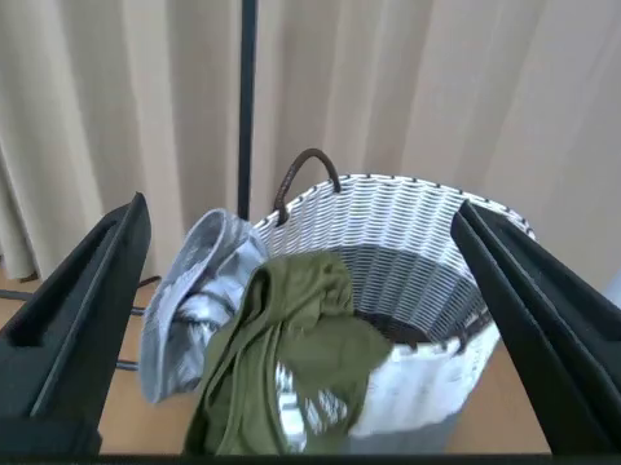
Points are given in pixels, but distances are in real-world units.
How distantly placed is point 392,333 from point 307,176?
0.37 meters

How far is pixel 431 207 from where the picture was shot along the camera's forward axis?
2.527ft

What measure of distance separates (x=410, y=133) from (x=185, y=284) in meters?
0.61

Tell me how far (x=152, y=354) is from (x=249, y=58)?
531 mm

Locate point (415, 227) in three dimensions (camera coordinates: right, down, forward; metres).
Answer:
(0.188, -0.008, 0.783)

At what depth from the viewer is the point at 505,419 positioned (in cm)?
89.3

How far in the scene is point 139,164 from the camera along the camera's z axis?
87.5 cm

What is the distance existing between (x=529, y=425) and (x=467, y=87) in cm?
68.5

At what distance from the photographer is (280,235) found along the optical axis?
0.65 metres

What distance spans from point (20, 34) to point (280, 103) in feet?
1.59

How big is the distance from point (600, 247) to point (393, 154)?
466 mm

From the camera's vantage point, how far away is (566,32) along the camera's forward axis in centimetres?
74.2

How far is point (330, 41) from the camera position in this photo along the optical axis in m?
0.77

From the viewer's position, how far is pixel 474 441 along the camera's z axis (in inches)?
33.40

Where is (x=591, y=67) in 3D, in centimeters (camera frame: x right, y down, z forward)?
(47.7, -28.1, 76.2)

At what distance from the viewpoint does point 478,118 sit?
0.88 m

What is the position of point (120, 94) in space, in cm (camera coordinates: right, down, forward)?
(-36.0, -26.2, 77.4)

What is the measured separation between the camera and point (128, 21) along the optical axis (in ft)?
2.35
